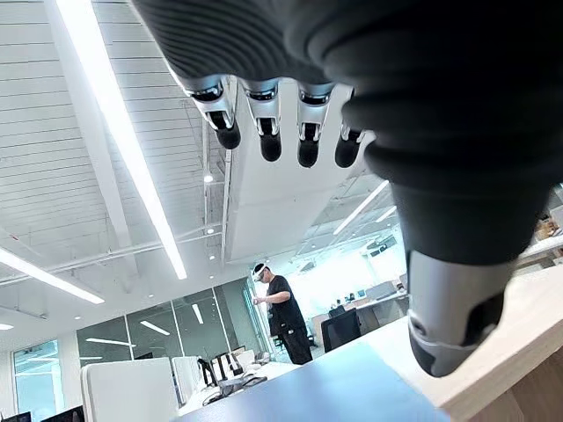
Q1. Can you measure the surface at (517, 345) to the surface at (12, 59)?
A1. About 235.4 centimeters

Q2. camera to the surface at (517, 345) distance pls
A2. About 22.0 centimeters

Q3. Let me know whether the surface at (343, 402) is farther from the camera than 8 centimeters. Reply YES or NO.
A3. YES

